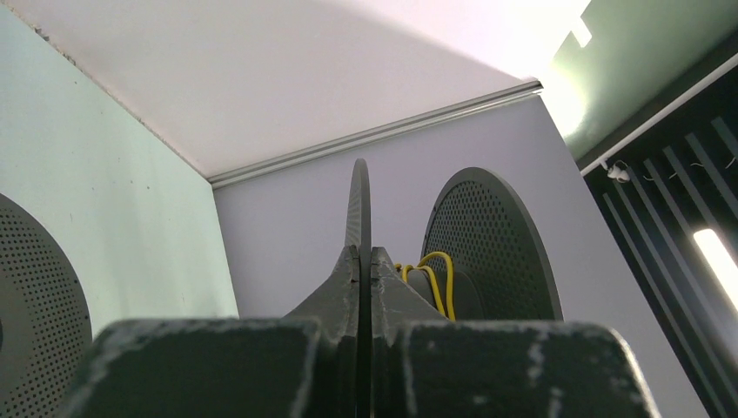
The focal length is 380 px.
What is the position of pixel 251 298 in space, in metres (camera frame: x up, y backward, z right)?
(-0.215, -0.906, -0.293)

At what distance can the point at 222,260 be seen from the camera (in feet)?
2.767

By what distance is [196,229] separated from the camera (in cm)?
75.2

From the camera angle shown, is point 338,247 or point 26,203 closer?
point 26,203

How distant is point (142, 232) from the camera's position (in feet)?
1.796

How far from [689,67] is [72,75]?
2169 mm

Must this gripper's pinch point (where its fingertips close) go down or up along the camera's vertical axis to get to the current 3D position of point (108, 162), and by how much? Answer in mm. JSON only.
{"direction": "up", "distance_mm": 84}

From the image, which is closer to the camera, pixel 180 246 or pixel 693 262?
pixel 180 246

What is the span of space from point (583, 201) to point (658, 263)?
1.769m

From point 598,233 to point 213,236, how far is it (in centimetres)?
93.7

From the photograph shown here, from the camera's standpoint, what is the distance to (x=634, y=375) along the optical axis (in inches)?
1.25

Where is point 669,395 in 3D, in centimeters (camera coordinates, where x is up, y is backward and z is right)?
(-41.8, -83.2, 66.8)

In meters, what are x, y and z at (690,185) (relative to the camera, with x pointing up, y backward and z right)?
(0.125, -1.894, 1.630)

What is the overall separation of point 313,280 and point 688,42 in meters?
1.753

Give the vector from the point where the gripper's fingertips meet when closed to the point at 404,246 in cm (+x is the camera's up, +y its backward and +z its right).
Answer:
(-7.5, -79.5, 8.3)

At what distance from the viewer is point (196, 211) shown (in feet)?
2.571

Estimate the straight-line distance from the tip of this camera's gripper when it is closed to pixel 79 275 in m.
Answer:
0.400

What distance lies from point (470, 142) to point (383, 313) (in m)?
0.998

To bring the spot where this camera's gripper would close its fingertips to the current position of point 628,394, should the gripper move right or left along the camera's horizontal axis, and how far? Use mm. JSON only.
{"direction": "right", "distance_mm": 23}

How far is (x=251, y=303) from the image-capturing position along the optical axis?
0.902 m

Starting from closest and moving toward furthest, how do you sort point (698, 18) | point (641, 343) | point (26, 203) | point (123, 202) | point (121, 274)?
point (26, 203) → point (121, 274) → point (123, 202) → point (641, 343) → point (698, 18)

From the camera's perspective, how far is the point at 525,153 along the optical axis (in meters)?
1.010

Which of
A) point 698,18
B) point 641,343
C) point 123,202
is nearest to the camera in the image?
point 123,202

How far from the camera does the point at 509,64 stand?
3.035 ft

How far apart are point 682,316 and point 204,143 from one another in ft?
8.833

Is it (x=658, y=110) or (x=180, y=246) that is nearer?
(x=180, y=246)

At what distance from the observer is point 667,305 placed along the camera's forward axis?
2271 mm
